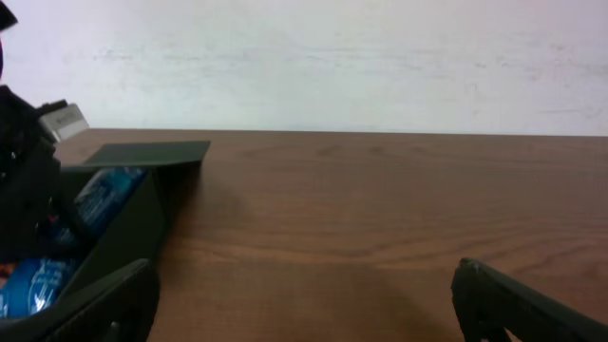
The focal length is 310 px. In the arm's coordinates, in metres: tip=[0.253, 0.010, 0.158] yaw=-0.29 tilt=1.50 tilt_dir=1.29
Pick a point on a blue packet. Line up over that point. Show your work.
Blue packet: at (41, 275)
Spot straight below the gripper: below the picture
Gap right in the picture ≈ -0.188 m
Gap up in the picture ≈ 0.086 m
Picture right, in the arm's axes = (cos(yaw), sin(yaw)) = (cos(-0.29), sin(-0.29)) = (0.958, -0.286)
Picture up, in the arm's axes = (-sin(yaw), cos(yaw)) = (0.286, 0.958)
Move = gap right · picture right + gap up · picture up = -0.188 · (0.958, -0.286) + 0.086 · (0.286, 0.958) = (-0.156, 0.136) m
Goal = tip + move = (0.253, 0.010) + (-0.156, 0.136) = (0.097, 0.146) m
Length of the move = √((-0.156)² + 0.136²) = 0.207 m
Already lined up (within 0.02 m)? 0.207 ≥ 0.02, so no
